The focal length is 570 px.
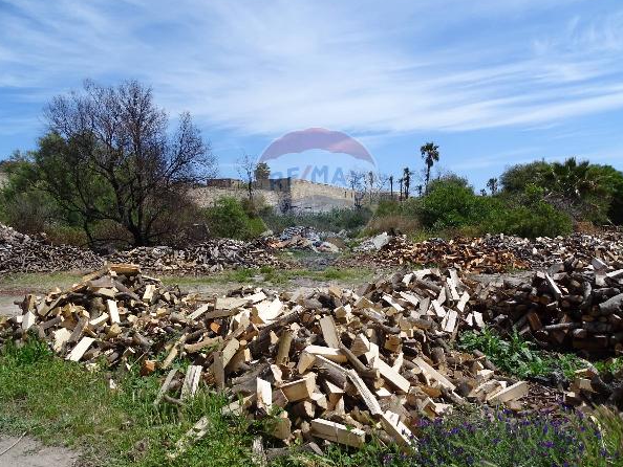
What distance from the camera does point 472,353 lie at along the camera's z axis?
5851 mm

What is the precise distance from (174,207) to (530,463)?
62.0 feet

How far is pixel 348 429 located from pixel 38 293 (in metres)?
9.96

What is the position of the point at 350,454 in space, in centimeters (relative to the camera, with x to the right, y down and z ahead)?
(25, 140, 361)

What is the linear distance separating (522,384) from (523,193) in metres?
26.4

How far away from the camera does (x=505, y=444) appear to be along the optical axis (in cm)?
303

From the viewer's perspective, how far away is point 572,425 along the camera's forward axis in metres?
3.19

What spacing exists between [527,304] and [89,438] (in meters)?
4.92

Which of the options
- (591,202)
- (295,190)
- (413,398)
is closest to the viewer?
(413,398)

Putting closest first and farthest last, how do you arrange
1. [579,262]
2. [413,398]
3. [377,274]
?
[413,398]
[579,262]
[377,274]

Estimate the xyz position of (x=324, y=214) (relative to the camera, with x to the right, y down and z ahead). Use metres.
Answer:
(0.77, -1.13, 33.60)

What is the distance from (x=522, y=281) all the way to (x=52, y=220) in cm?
1997

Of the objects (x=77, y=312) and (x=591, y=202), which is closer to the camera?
(x=77, y=312)

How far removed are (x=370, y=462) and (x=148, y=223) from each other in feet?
60.3

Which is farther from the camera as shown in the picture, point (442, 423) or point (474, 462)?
point (442, 423)

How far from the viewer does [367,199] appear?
163 feet

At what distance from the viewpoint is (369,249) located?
731 inches

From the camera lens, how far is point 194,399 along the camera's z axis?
435 cm

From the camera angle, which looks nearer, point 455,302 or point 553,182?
point 455,302

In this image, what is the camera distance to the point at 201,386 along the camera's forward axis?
182 inches

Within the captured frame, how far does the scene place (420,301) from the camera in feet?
22.0

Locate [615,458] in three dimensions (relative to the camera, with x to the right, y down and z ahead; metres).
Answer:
(1.45, 1.08, 2.74)

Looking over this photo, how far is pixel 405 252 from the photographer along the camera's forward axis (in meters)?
16.2
